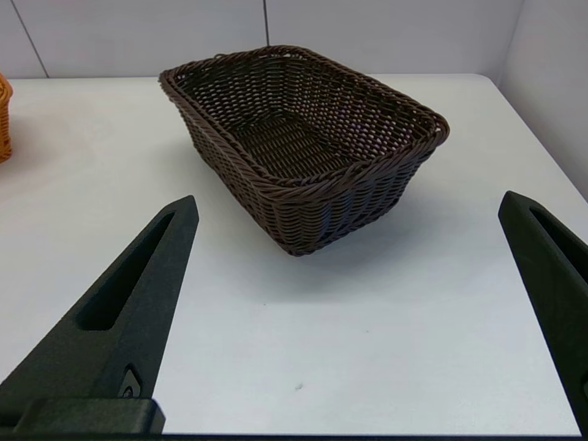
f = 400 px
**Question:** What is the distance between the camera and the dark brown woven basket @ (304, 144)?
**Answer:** 51.4cm

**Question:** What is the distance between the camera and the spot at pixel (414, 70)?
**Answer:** 70.2cm

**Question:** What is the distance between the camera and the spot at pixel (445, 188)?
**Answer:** 44.0cm

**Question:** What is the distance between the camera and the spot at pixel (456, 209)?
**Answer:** 41.1cm

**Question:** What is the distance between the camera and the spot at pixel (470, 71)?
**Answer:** 69.5cm

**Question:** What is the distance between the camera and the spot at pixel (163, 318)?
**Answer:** 9.6cm

